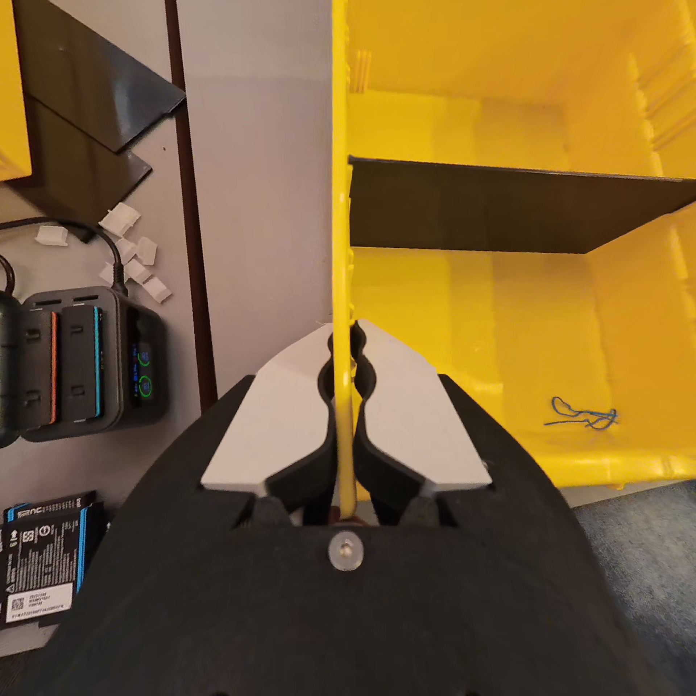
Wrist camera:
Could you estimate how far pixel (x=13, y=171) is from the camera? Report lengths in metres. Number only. 0.192
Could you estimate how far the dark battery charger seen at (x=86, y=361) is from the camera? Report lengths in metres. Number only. 0.142
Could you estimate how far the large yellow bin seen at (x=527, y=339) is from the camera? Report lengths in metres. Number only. 0.205
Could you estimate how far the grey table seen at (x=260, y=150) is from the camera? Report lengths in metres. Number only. 0.218
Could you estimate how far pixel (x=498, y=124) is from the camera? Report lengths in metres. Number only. 0.231
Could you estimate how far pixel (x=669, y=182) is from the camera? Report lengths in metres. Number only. 0.147
